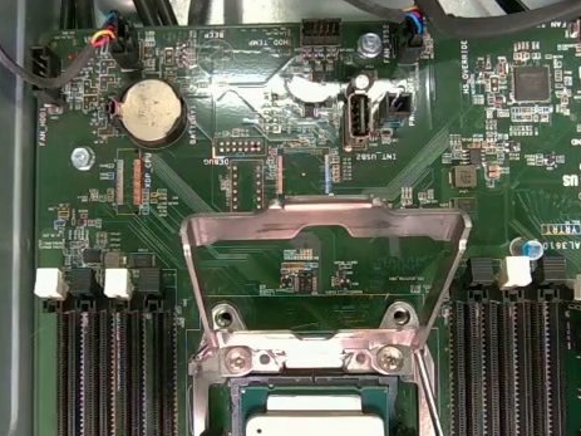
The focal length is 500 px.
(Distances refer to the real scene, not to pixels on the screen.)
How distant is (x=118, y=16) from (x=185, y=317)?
0.308 feet

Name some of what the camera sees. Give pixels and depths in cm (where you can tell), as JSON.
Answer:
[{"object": "cpu cover", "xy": [325, 225]}, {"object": "green motherboard", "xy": [520, 166], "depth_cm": 16.3}]

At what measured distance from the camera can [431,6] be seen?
141 mm

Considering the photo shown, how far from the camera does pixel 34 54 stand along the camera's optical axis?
0.154 metres

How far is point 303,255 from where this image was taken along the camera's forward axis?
15.9 cm

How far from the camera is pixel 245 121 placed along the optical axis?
163 millimetres

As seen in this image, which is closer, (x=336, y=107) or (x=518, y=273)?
(x=518, y=273)

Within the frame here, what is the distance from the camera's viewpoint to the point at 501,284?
14.5cm

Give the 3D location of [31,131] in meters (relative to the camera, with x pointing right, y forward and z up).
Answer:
(-0.085, 0.160, 0.029)

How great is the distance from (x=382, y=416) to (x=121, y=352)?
83mm

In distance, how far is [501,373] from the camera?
0.507 ft

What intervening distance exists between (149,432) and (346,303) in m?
0.074

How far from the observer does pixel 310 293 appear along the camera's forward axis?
0.158 metres

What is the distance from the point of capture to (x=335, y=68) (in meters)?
0.165

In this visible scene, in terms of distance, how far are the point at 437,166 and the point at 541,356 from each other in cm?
6.7

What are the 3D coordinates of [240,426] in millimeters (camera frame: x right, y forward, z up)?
(-15, 150, -64)

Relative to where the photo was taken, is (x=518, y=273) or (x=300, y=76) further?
(x=300, y=76)
